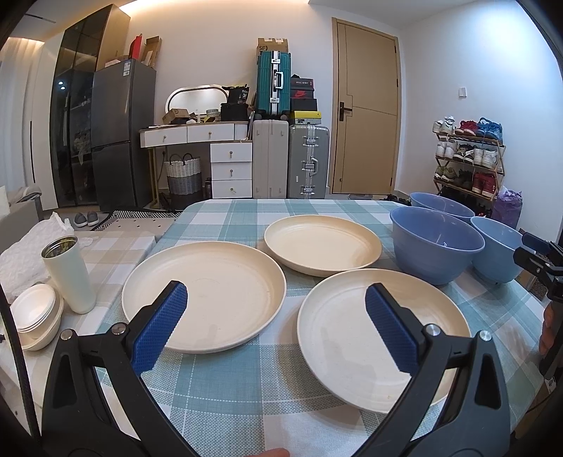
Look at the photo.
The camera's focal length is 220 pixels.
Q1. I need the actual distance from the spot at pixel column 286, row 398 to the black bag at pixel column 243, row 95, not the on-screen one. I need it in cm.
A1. 236.8 centimeters

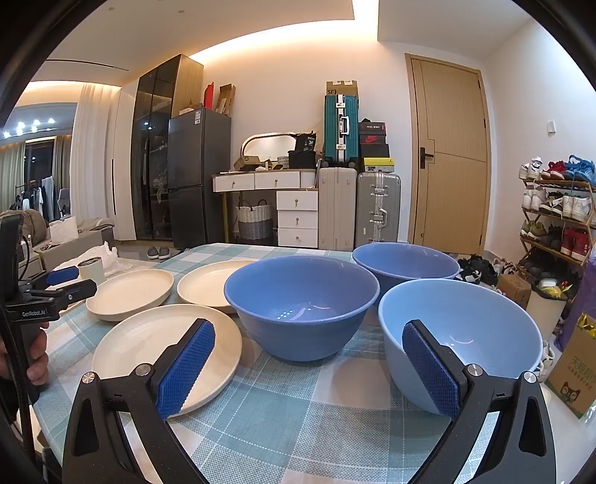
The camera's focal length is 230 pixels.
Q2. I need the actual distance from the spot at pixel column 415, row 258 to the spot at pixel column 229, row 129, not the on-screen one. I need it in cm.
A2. 273.3 centimeters

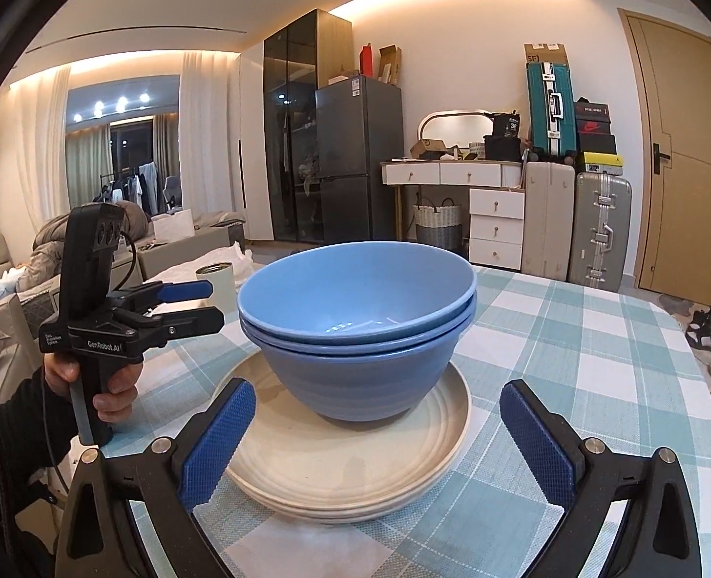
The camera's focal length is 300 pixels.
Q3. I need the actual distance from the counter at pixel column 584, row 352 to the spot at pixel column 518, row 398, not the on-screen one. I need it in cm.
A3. 33.0 centimeters

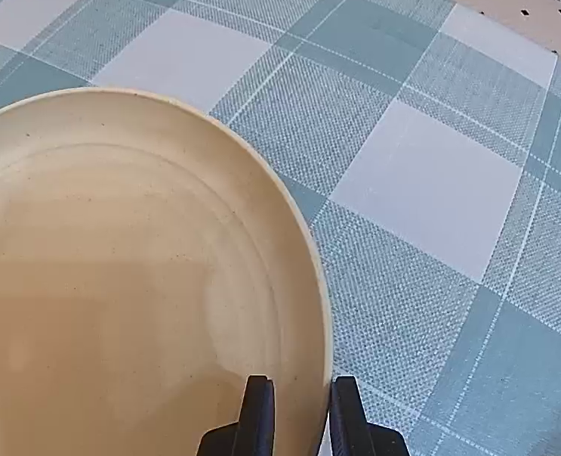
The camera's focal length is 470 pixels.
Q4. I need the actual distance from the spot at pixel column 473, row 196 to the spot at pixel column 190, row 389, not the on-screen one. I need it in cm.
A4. 16.2 centimeters

